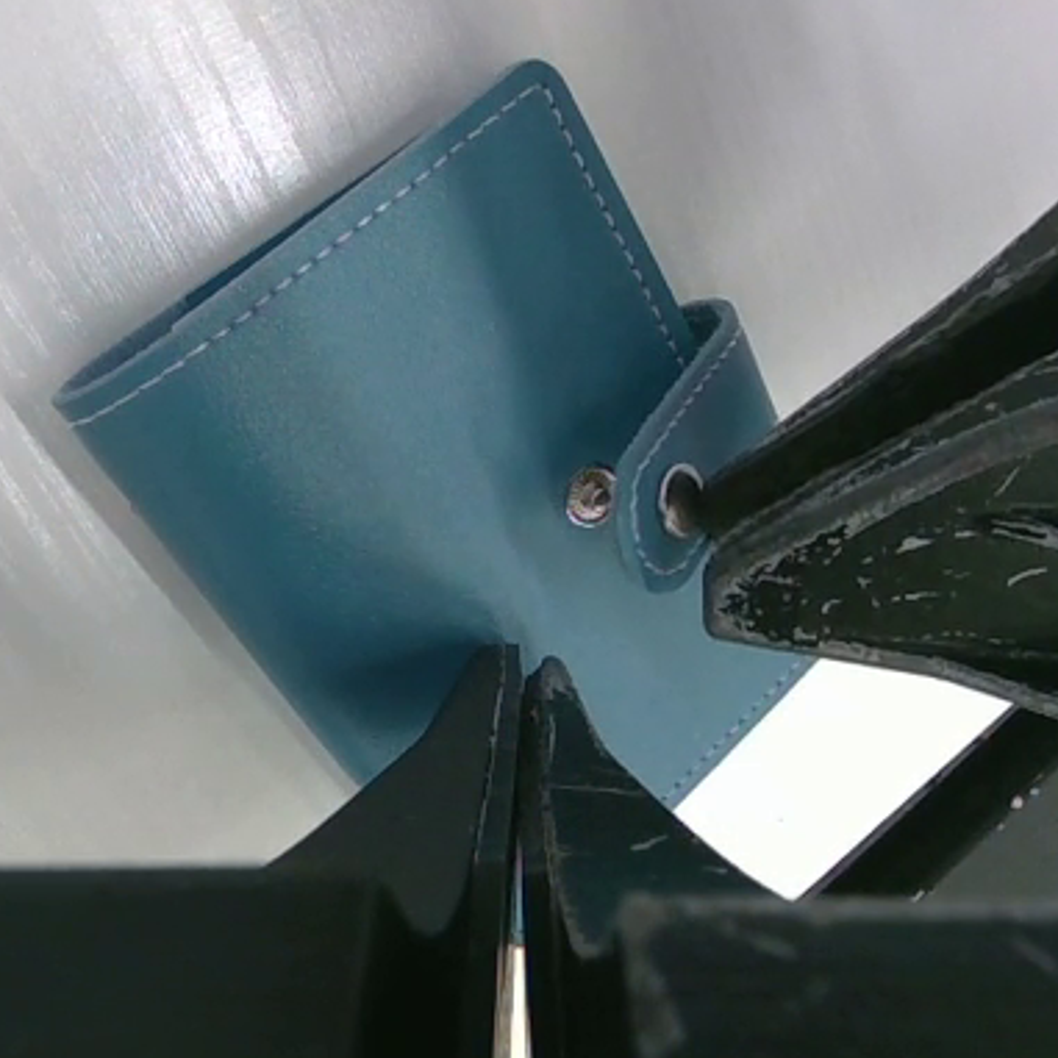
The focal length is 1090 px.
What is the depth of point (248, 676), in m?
0.149
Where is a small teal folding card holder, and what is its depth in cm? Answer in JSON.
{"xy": [356, 426], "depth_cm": 13.4}
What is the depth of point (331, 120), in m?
0.138
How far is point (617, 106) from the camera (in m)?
0.157
